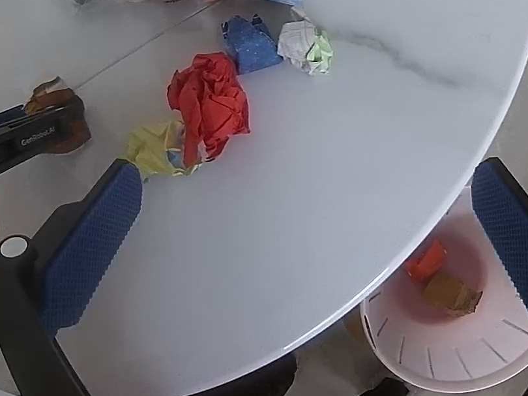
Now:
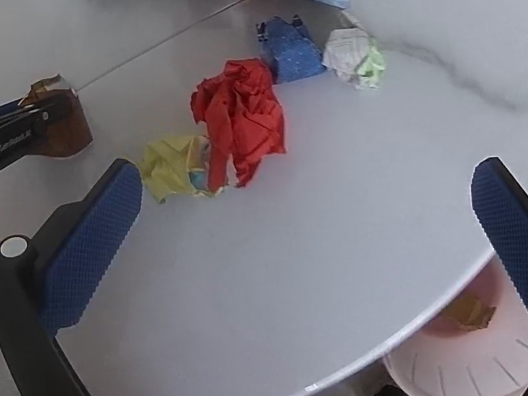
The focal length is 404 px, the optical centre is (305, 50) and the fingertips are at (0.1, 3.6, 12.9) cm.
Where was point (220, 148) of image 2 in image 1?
[191, 129]
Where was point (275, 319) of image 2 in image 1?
[248, 284]
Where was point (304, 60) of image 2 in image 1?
[260, 50]
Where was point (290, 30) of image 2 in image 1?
[248, 26]
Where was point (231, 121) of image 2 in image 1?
[199, 104]
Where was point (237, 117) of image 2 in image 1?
[205, 100]
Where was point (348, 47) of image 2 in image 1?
[298, 37]
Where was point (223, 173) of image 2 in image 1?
[195, 151]
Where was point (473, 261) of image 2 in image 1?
[426, 221]
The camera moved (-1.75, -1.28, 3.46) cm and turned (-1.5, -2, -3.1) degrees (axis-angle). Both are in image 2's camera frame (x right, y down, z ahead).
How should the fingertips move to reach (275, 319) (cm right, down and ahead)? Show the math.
In image 1: (248, 284)
Lens distortion: too large to triangulate
Estimated depth ≈ 18.1 cm
Right of the camera ≈ -1.6 cm
Down from the camera ≈ 14.4 cm
From the fingertips = (right, down, depth) - fingertips = (-1.6, 14.4, 18.1) - (0.1, 3.6, 12.9) = (-1.7, 10.8, 5.2) cm
Between the fingers? no
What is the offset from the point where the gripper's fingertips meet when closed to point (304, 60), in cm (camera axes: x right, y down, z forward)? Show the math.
In image 1: (260, 50)
Lens distortion: small
Corrected for the turn = (260, 50) rotated by (1.5, 2, 3.1) degrees = (275, 37)
Disparity in x = 275 - 304 = -29 px
Pixels from centre = 275 - 305 = -30 px
Depth = (focal length × move right - pixels from centre × move ahead) / disparity = (404 × (-1.75) - (-30) × 3.46) / (-29) = (-707 - (-103.8)) / (-29) = -603.2 / (-29) = 20.8 cm
Right of the camera = (x - centre x) × depth / focal length = (304 - 305) × 20.8 / 404 = -0.1 cm
Down from the camera = (y - centre y) × depth / focal length = (60 - 50) × 20.8 / 404 = 0.5 cm
From the fingertips = (right, down, depth) - fingertips = (-0.1, 0.5, 20.8) - (0.1, 3.6, 12.9) = (-0.2, -3.1, 7.9) cm
Between the fingers? no
